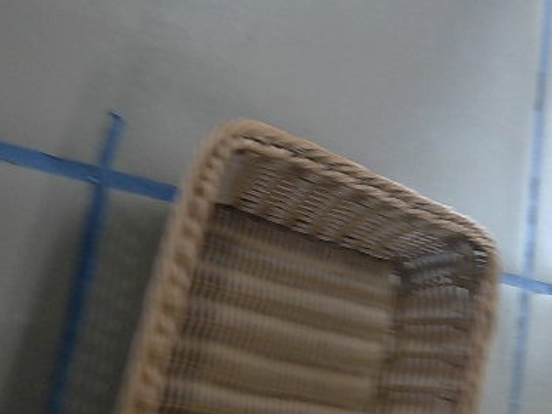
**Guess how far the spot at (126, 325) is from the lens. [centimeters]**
35.6 centimeters

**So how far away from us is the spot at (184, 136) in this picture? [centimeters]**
39.1 centimeters

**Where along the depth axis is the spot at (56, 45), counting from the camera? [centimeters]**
35.0 centimeters

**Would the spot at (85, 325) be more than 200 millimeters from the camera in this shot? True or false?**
true

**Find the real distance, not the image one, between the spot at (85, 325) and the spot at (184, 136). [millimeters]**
122 millimeters

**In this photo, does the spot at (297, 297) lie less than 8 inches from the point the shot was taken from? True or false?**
false

